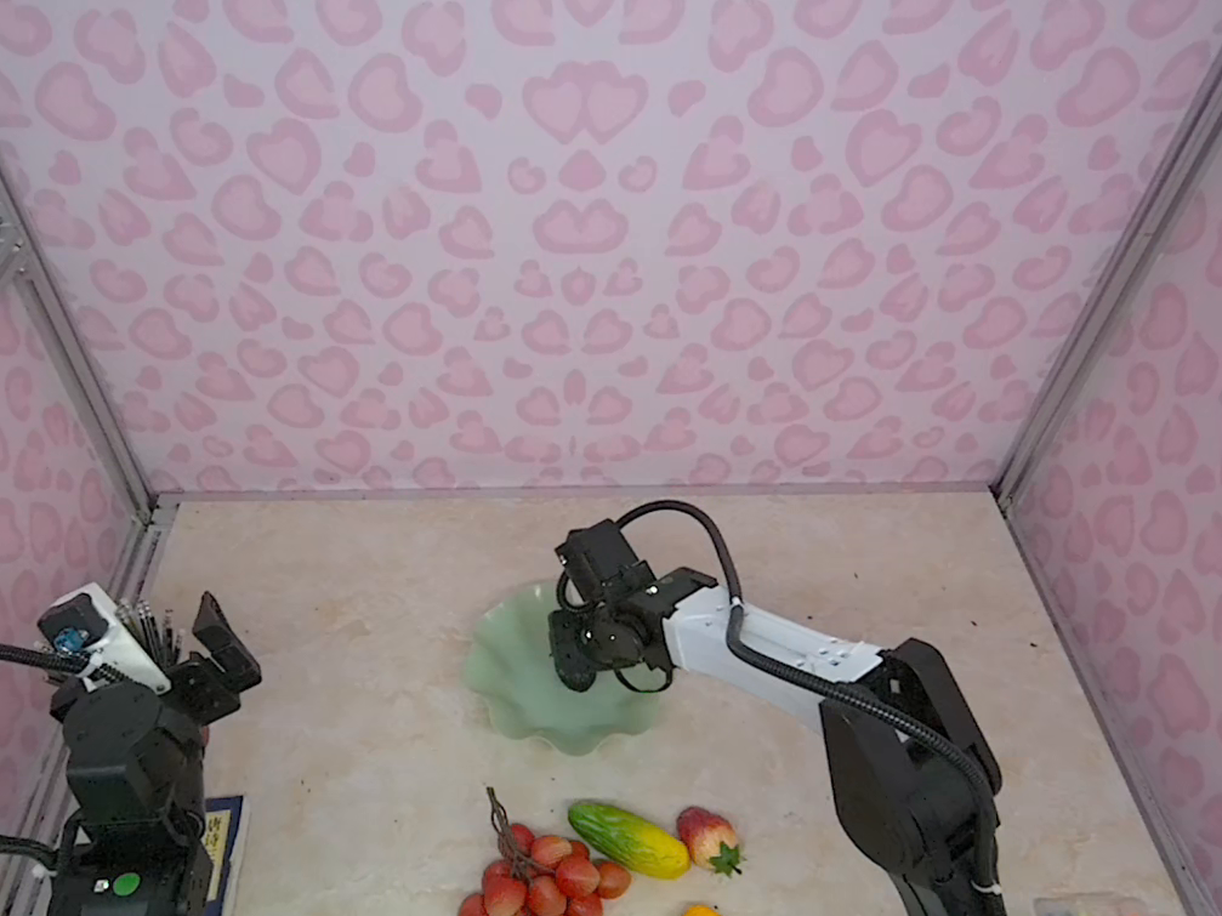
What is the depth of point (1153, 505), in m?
1.015
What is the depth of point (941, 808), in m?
0.577
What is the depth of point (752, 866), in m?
0.906
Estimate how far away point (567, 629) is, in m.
0.920
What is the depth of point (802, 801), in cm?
94.7
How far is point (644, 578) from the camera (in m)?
0.819
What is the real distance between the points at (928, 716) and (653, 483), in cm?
68.6
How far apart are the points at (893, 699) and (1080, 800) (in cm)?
49.1
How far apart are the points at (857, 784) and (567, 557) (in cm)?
34.1
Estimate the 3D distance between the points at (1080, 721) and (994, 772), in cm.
52.8
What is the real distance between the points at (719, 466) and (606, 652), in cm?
48.2
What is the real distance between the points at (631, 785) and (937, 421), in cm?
64.5
